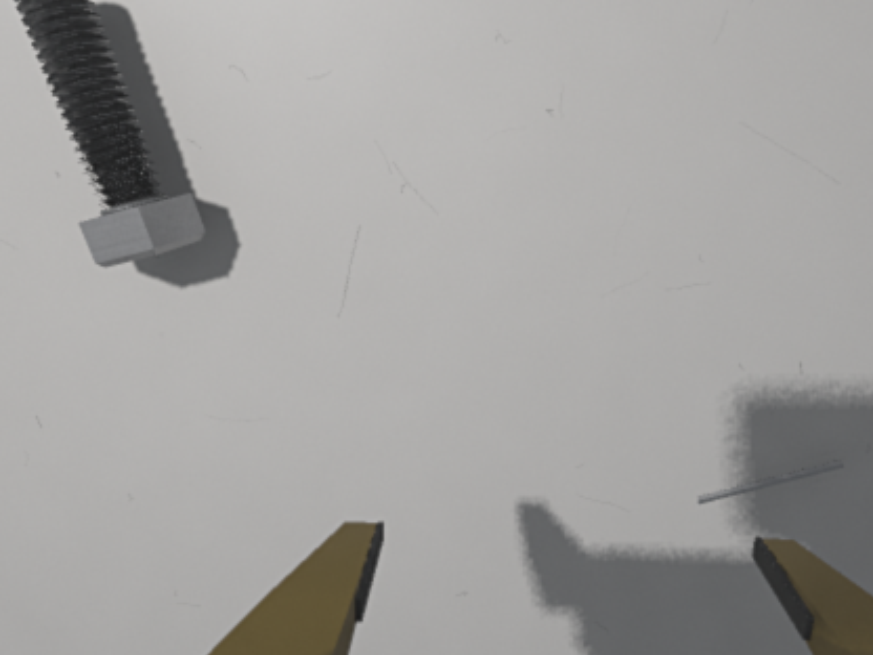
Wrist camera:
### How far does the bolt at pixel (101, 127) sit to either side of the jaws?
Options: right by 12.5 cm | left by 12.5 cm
left by 12.5 cm

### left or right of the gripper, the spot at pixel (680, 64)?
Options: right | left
right

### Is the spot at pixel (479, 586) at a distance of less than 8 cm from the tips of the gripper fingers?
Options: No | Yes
No

